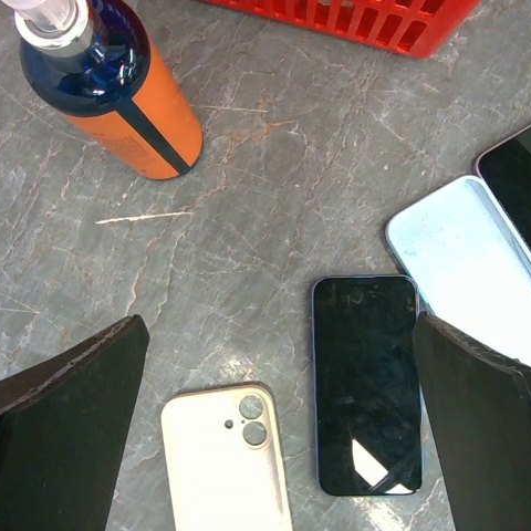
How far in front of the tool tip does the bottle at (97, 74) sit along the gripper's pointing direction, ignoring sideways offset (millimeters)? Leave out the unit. 107
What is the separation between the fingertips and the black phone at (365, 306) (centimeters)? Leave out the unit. 18.0
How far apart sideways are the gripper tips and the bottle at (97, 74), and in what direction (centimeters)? left 7.6
